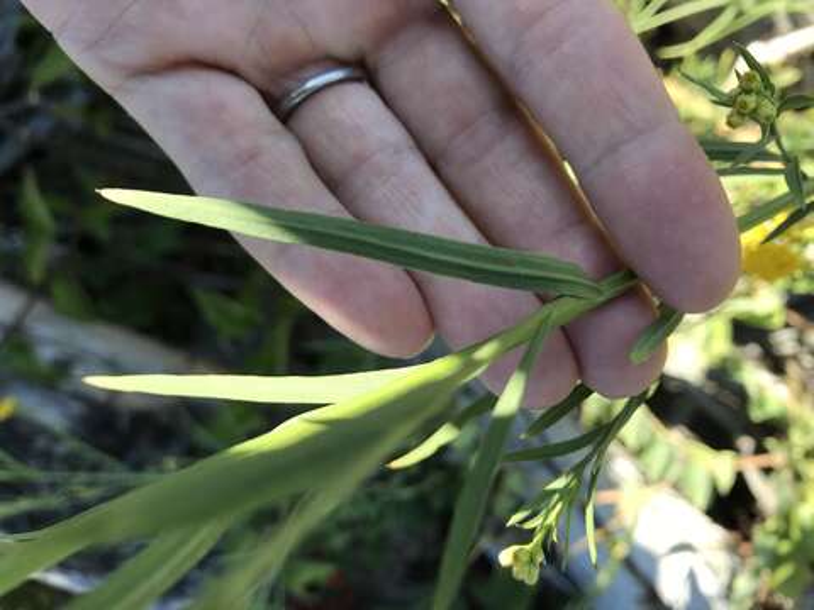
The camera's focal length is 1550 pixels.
Report the point-to-point distance between the yellow flower located at (x=769, y=256) and pixel (x=406, y=114).

10.0 cm

Report the point-to-point distance between pixel (x=217, y=109) and pixel (x=786, y=407).

19.7 cm

Quick one: depth of the yellow flower located at (x=769, y=256)?

37.1 cm

Find the distance between pixel (x=406, y=114) and the camera.

40.1 cm

What's the z-distance of pixel (x=217, y=109) from the camera?

39.7 cm

Which sits further from the lens, pixel (x=541, y=209) or pixel (x=786, y=407)?

pixel (x=786, y=407)

